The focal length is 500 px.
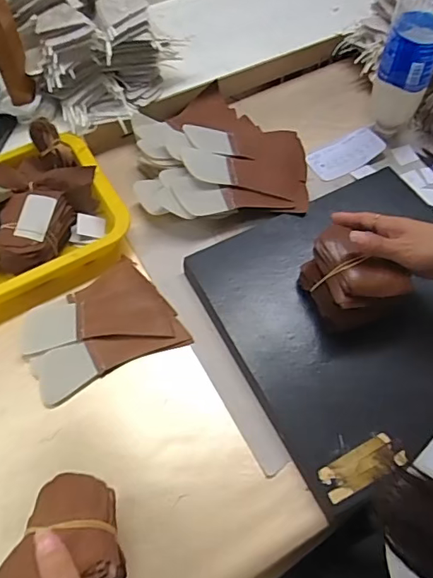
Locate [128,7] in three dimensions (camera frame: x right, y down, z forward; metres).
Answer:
(-0.111, -0.356, 0.619)

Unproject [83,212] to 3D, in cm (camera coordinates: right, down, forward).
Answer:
(-16.2, -9.4, 61.1)

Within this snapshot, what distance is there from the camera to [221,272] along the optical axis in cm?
56.1

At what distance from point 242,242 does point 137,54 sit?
0.961 ft

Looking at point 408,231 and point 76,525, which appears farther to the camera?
point 408,231

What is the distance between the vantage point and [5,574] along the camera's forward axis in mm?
363

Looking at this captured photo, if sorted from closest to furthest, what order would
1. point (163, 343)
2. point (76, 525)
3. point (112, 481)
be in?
1. point (76, 525)
2. point (112, 481)
3. point (163, 343)

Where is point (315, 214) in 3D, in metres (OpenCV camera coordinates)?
(0.120, -0.091, 0.601)

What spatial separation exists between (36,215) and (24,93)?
0.19 meters

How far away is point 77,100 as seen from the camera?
25.79 inches

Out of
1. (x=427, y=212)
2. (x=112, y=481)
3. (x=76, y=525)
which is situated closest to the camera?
(x=76, y=525)

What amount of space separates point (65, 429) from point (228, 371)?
17.3cm

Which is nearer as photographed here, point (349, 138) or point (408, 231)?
point (408, 231)

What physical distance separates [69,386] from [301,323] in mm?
251

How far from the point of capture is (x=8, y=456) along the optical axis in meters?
0.49

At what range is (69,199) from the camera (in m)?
0.58

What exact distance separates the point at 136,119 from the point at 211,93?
12.5cm

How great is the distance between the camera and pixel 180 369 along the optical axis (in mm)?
536

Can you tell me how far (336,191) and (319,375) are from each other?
247mm

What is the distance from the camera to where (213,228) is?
2.018 ft

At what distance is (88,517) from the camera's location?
39.4cm

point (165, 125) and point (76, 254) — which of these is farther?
point (165, 125)

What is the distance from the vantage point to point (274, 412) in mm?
490
